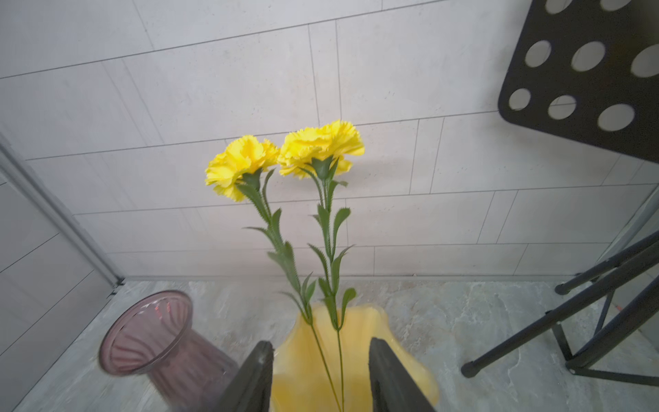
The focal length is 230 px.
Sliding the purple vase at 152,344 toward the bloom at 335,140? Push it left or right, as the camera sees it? right
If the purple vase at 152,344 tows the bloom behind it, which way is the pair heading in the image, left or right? left
